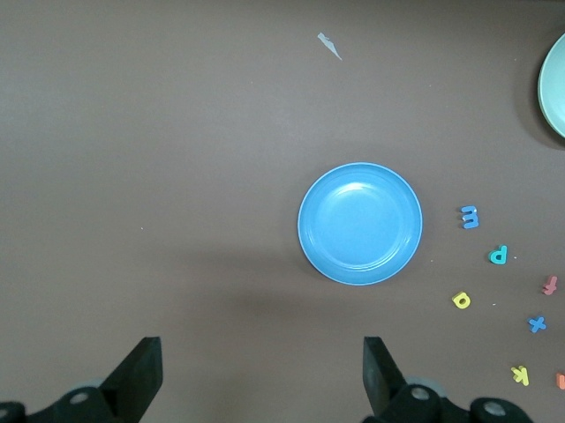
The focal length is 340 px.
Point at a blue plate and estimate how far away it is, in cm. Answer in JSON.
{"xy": [359, 216], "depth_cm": 55.9}
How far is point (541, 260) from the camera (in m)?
0.567
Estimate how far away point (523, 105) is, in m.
0.542
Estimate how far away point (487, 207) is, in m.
0.560
